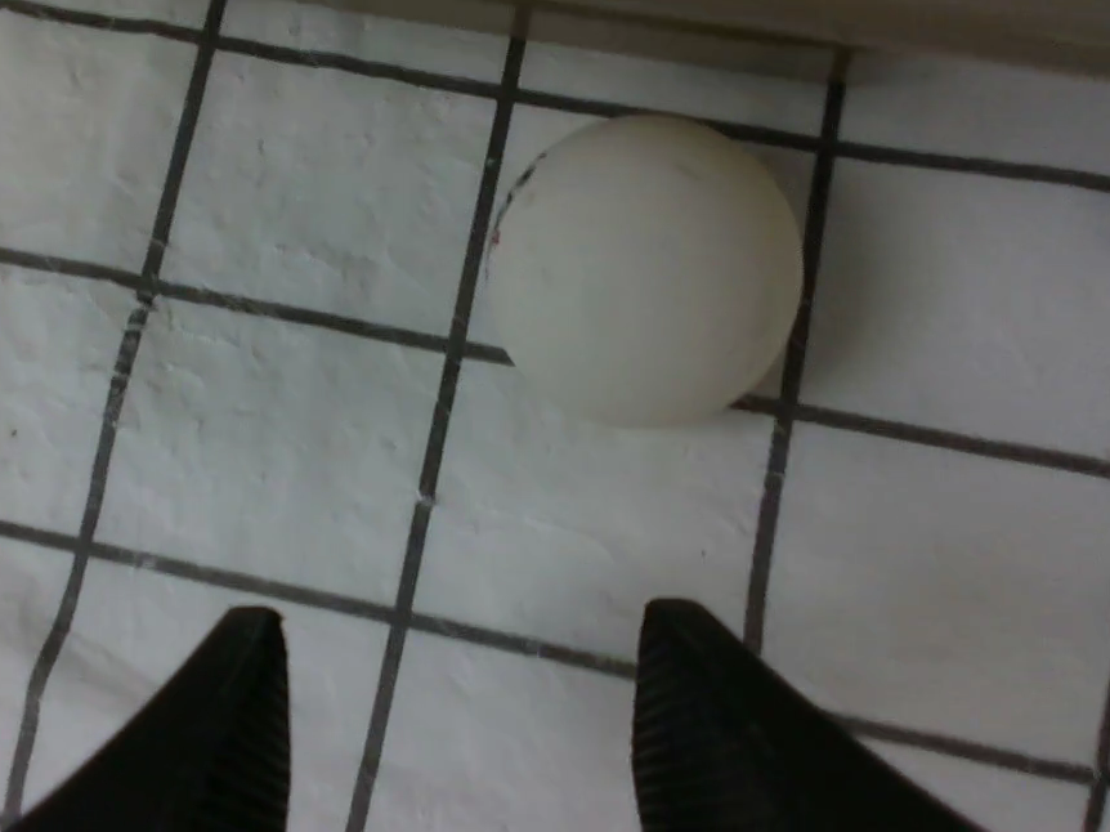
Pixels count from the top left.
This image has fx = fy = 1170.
Question: Would the plain ball located at (x=647, y=263) make it through a 0.06 m-wide passage?
a. Yes
b. No
Answer: a

Question: Could you estimate how far the plain ball located at (x=647, y=263) is from the camera?
a. 1.02 m
b. 0.52 m
c. 0.27 m
d. 0.14 m
Answer: d

